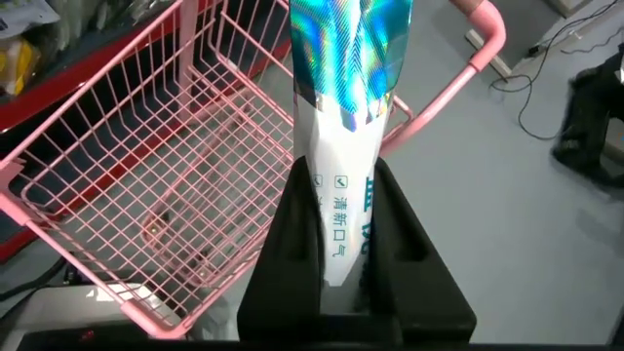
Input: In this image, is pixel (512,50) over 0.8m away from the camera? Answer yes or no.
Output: yes
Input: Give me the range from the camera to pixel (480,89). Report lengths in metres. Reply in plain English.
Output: It's roughly 1.57m from the lens.
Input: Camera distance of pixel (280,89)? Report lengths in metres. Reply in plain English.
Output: The camera is 1.31m from pixel (280,89).
